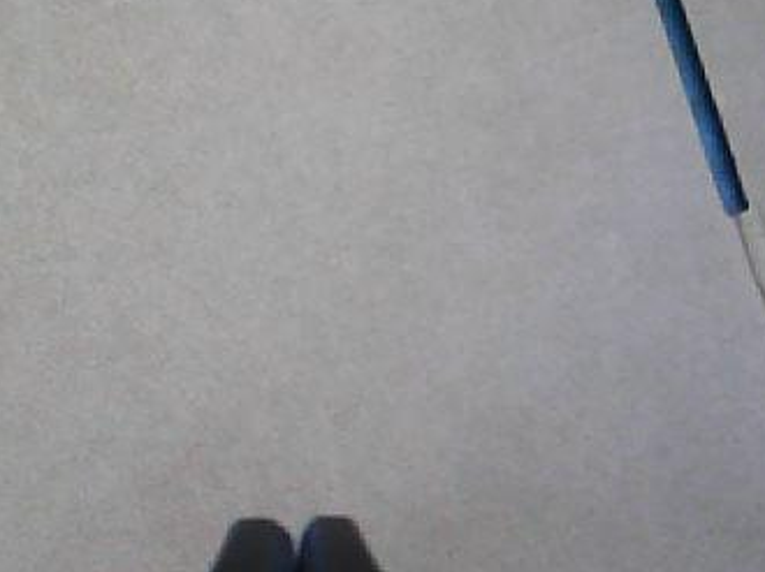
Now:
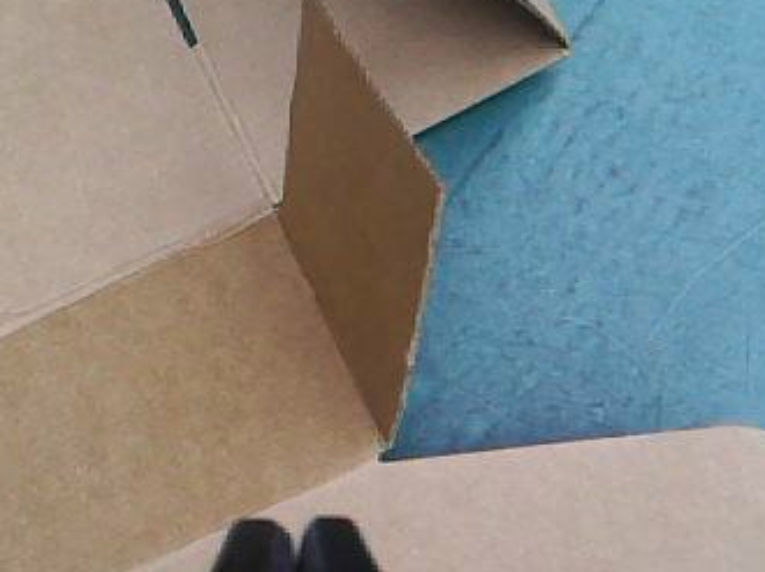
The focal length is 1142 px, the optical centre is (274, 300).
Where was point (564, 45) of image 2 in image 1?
out of view
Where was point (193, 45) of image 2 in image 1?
[737, 211]
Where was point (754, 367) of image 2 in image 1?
out of view
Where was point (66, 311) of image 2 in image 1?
out of view
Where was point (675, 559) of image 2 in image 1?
out of view
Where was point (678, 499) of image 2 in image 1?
out of view
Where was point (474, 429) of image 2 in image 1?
out of view
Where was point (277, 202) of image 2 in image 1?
out of view
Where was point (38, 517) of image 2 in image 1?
out of view
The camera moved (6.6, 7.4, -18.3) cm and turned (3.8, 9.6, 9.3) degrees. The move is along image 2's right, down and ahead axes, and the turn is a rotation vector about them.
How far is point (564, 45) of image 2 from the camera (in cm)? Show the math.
In image 1: out of view, so can't triangulate
Estimated depth ~ 35.5 cm
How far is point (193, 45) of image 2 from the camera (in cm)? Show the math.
In image 1: (737, 211)
Lens distortion: small
With the camera's turn undone = (737, 211) rotated by (-3.8, -9.6, -9.3) degrees = (513, 235)
Disparity in x = 513 - 193 = 320 px
Pixels from centre = 513 - 274 = 239 px
Depth = (focal length * move right - pixels from centre * move ahead) / disparity = (1142 * 6.6 - 239 * (-18.3)) / 320 = (7537.2 - (-4373.7)) / 320 = 11910.9 / 320 = 37.2 cm
